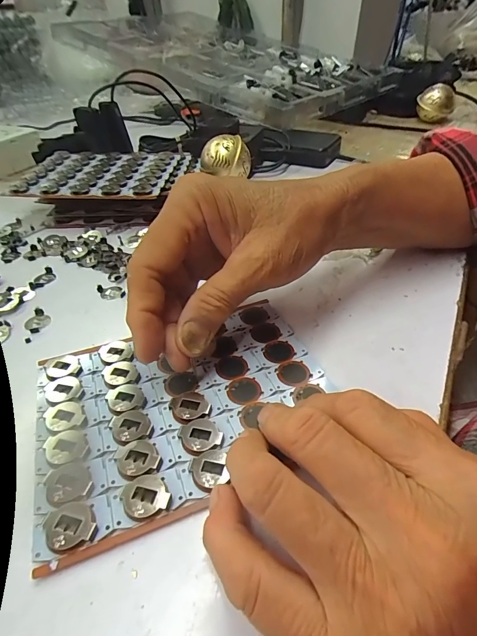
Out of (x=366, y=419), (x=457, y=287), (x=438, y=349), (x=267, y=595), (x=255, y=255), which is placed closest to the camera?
(x=267, y=595)

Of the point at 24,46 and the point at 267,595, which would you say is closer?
the point at 267,595

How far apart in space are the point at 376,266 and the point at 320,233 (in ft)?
0.383

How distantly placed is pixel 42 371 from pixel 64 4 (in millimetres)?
1088

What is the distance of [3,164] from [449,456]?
55.9cm

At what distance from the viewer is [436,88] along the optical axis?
22.74 inches

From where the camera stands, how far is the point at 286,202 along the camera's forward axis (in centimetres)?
18.5

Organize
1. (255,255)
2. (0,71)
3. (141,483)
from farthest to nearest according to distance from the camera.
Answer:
(0,71)
(255,255)
(141,483)

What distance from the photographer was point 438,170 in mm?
244

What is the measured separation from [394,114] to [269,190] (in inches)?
23.93

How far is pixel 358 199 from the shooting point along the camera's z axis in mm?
210

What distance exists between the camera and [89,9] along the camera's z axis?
3.036 ft

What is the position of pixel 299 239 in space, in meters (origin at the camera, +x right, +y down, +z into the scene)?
(0.031, -0.040, 0.184)

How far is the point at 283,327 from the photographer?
23.3cm

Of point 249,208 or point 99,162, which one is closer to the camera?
point 249,208

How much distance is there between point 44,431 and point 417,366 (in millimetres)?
203

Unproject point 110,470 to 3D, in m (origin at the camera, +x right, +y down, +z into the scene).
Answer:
(-0.058, 0.069, 0.163)

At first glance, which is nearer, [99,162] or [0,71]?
[99,162]

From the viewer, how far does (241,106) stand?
53.8 cm

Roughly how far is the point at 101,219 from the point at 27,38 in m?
0.747

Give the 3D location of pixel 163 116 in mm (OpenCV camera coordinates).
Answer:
(-139, -372, 667)

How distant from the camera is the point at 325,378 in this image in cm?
20.1

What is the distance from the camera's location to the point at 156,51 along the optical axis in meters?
0.691
